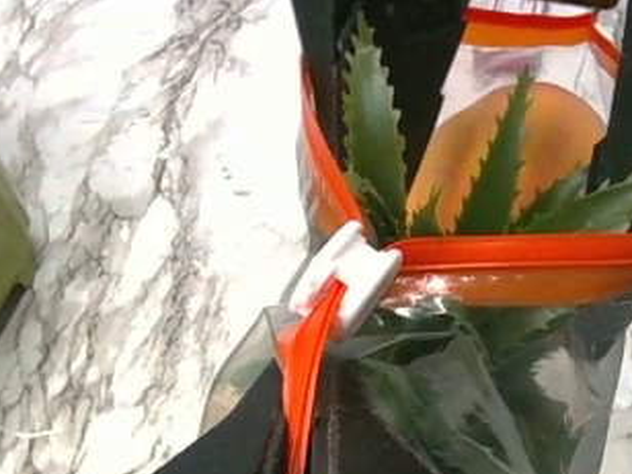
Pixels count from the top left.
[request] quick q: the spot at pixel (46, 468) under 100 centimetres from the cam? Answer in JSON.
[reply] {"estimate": true}
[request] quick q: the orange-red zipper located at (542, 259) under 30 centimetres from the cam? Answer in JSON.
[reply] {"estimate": true}
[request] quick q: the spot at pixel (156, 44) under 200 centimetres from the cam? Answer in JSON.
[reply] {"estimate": true}
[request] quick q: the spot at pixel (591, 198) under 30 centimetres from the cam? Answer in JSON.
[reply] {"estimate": true}
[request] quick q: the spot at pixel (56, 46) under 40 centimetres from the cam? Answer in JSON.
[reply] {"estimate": false}
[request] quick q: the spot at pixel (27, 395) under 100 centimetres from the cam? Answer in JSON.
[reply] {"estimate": true}
